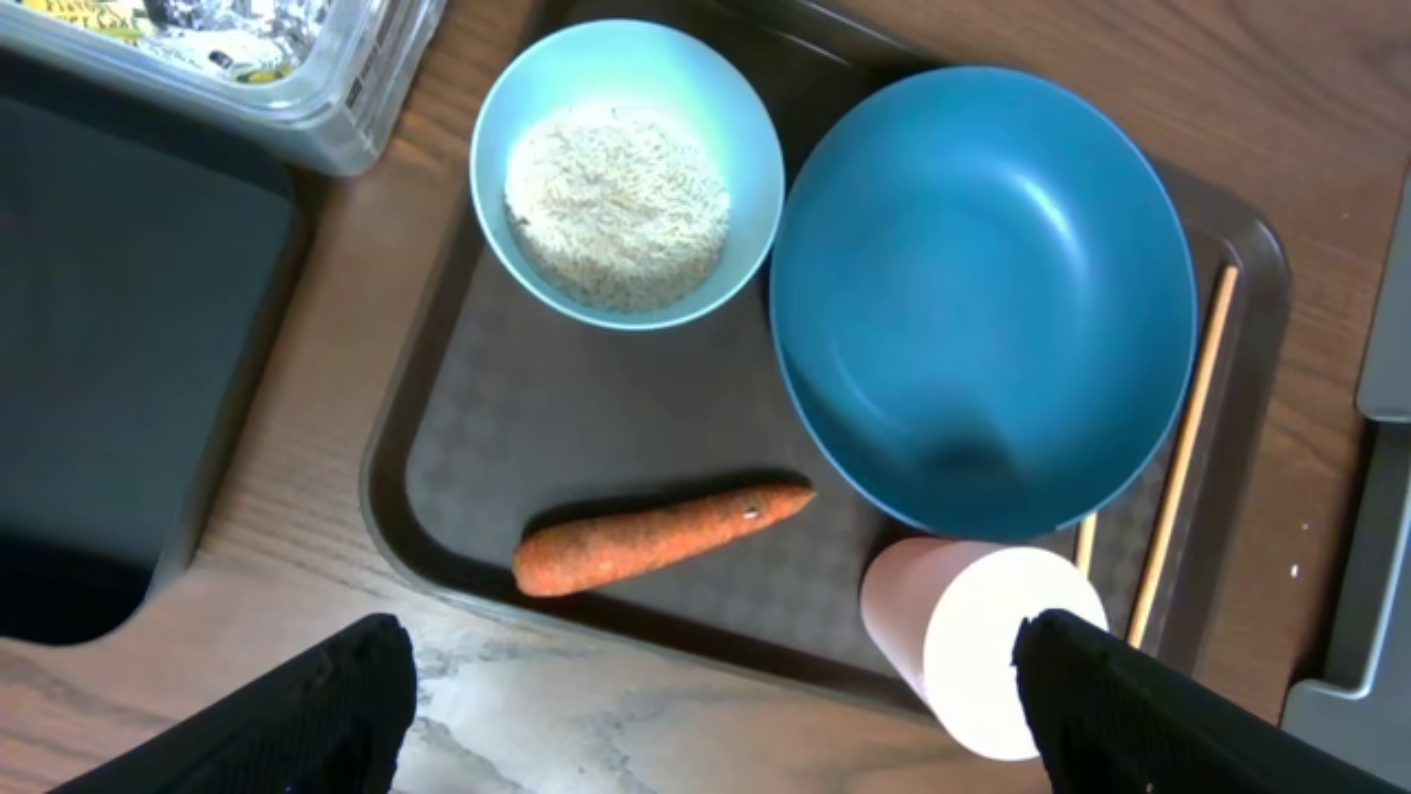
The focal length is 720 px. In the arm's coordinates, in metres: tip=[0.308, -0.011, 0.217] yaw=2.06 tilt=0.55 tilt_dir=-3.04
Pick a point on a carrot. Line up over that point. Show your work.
Carrot: at (580, 554)
Spot straight below the gripper: (592, 498)
Offset right in the image ≈ -0.006 m
Offset up in the image ≈ -0.020 m
Image right, in the arm's axes = (cos(yaw), sin(yaw)) = (cos(2.06), sin(2.06)) = (-0.470, 0.883)
Image up, in the arm's axes = (-sin(yaw), cos(yaw)) = (-0.883, -0.470)
Move = offset right × image right + offset up × image up = -0.006 × (-0.470, 0.883) + (-0.020) × (-0.883, -0.470) = (0.020, 0.004) m
Target = tip + move = (0.308, -0.011) + (0.020, 0.004) = (0.328, -0.007) m
Distance to move = √(0.020² + 0.004²) = 0.02040 m
Lined up to begin with (within 0.02 m)? 0.02040 ≥ 0.02, so no
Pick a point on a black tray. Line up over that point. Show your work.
Black tray: at (556, 415)
Spot straight below the gripper: (592, 498)
Offset right in the image ≈ -0.017 m
Offset up in the image ≈ 0.035 m
Image right, in the arm's axes = (cos(yaw), sin(yaw)) = (cos(2.06), sin(2.06)) = (-0.470, 0.883)
Image up, in the arm's axes = (-sin(yaw), cos(yaw)) = (-0.883, -0.470)
Move = offset right × image right + offset up × image up = -0.017 × (-0.470, 0.883) + 0.035 × (-0.883, -0.470) = (-0.023, -0.031) m
Target = tip + move = (0.308, -0.011) + (-0.023, -0.031) = (0.285, -0.042) m
Distance to move = √((-0.023)² + (-0.031)²) = 0.039 m
Lined up to begin with (within 0.02 m)? 0.039 ≥ 0.02, so no
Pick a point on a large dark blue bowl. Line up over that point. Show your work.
Large dark blue bowl: at (982, 279)
Spot straight below the gripper: (592, 498)
Offset right in the image ≈ 0.186 m
Offset up in the image ≈ 0.105 m
Image right, in the arm's axes = (cos(yaw), sin(yaw)) = (cos(2.06), sin(2.06)) = (-0.470, 0.883)
Image up, in the arm's axes = (-sin(yaw), cos(yaw)) = (-0.883, -0.470)
Move = offset right × image right + offset up × image up = 0.186 × (-0.470, 0.883) + 0.105 × (-0.883, -0.470) = (-0.180, 0.115) m
Target = tip + move = (0.308, -0.011) + (-0.180, 0.115) = (0.128, 0.104) m
Distance to move = √((-0.180)² + 0.115²) = 0.214 m
Lined up to begin with (within 0.02 m)? 0.214 ≥ 0.02, so no
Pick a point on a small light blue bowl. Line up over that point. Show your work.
Small light blue bowl: at (633, 62)
Spot straight below the gripper: (592, 498)
Offset right in the image ≈ 0.011 m
Offset up in the image ≈ 0.178 m
Image right, in the arm's axes = (cos(yaw), sin(yaw)) = (cos(2.06), sin(2.06)) = (-0.470, 0.883)
Image up, in the arm's axes = (-sin(yaw), cos(yaw)) = (-0.883, -0.470)
Move = offset right × image right + offset up × image up = 0.011 × (-0.470, 0.883) + 0.178 × (-0.883, -0.470) = (-0.162, -0.074) m
Target = tip + move = (0.308, -0.011) + (-0.162, -0.074) = (0.146, -0.085) m
Distance to move = √((-0.162)² + (-0.074)²) = 0.178 m
Lined up to begin with (within 0.02 m)? 0.178 ≥ 0.02, so no
